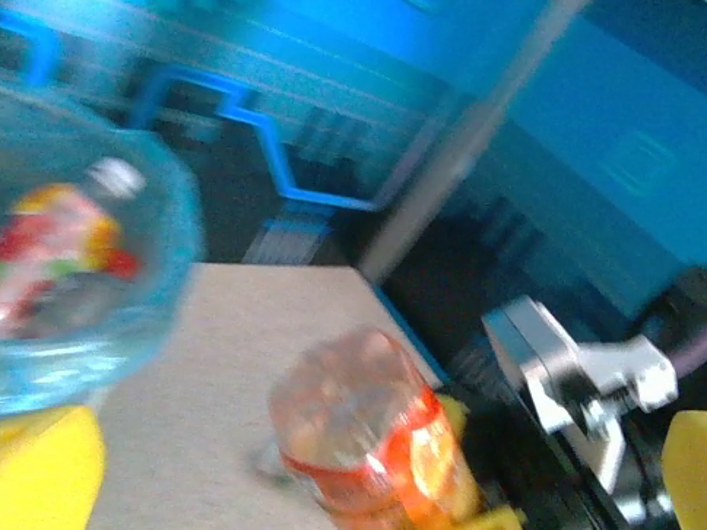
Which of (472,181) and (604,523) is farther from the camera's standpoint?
(472,181)

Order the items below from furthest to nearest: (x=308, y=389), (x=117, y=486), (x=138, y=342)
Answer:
(x=117, y=486) → (x=138, y=342) → (x=308, y=389)

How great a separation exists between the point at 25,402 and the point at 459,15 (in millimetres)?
736

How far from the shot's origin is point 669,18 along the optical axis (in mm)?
771

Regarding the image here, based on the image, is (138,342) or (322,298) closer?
(138,342)

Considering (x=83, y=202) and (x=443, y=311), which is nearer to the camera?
(x=83, y=202)

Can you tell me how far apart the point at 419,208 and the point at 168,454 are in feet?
2.050

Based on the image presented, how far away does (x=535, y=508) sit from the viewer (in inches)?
9.36

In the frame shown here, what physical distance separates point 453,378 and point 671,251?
0.422 metres

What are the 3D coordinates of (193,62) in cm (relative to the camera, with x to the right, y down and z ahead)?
(-18.1, -23.1, 63.7)

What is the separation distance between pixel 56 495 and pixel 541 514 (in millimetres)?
204

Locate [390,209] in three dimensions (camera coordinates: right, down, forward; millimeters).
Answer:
(70, -104, 1054)

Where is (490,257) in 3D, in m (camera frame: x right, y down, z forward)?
(0.235, -0.014, 0.971)

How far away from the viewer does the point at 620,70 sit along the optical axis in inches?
32.30

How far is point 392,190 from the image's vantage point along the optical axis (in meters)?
1.012

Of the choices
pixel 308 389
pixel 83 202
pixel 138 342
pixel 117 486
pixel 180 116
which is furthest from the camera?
pixel 180 116

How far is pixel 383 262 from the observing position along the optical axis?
1.110m

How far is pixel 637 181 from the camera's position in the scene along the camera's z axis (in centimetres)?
80.4

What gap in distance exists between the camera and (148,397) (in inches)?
25.43

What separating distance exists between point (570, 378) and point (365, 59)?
2.097 ft

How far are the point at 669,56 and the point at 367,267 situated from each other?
0.626 m

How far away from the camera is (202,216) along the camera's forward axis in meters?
0.815

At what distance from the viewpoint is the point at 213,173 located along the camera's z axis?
770mm
